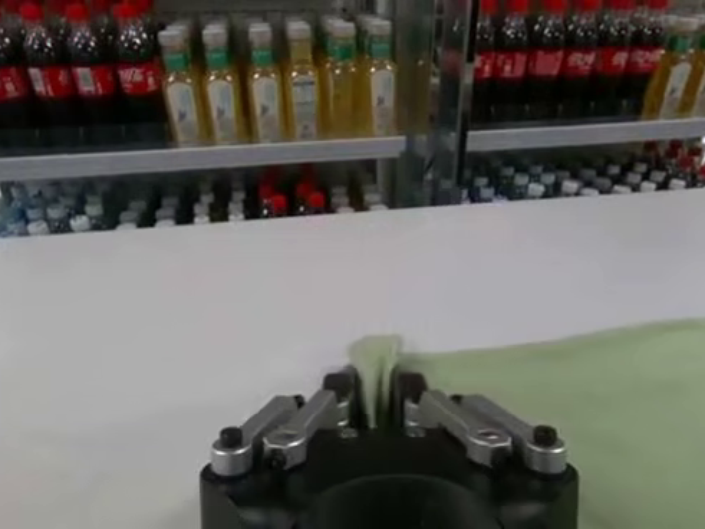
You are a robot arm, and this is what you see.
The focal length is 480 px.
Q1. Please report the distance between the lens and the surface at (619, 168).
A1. 120.9 centimeters

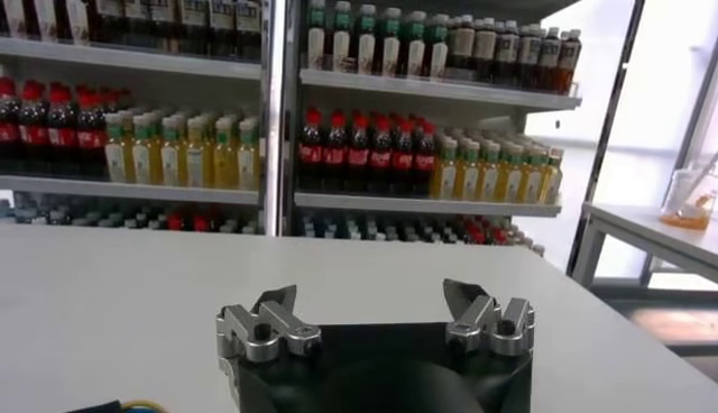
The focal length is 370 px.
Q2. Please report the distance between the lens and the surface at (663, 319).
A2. 201.0 centimeters

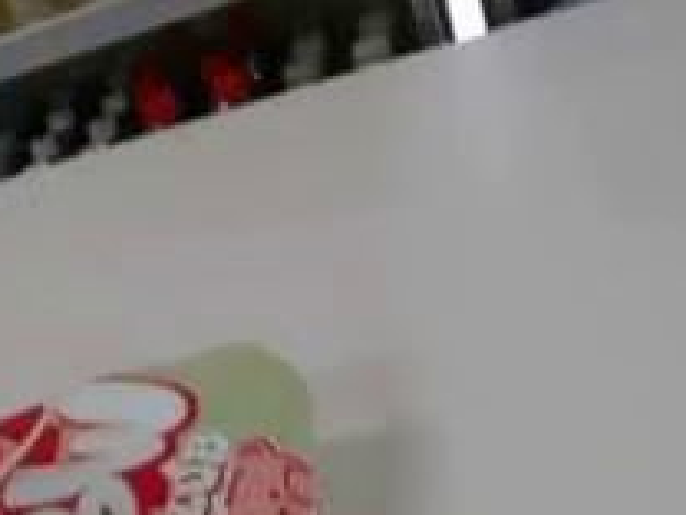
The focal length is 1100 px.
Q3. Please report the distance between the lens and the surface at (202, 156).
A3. 49.4 centimeters

